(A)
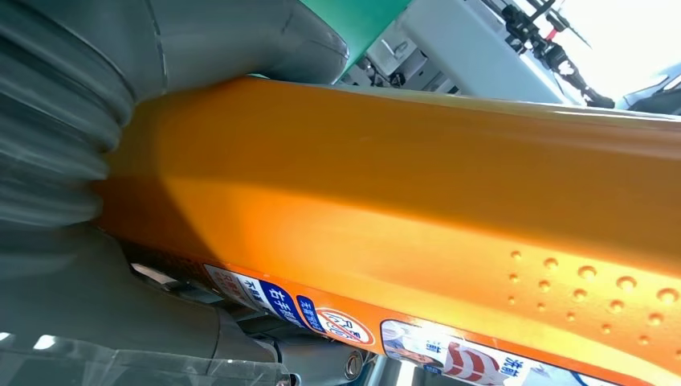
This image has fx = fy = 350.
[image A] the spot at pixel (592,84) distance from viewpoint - 1.57 m.
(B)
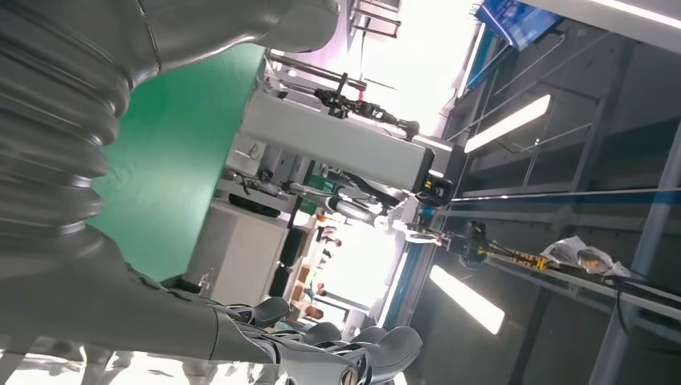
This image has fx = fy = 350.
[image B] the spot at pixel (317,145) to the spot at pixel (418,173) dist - 0.53 m.
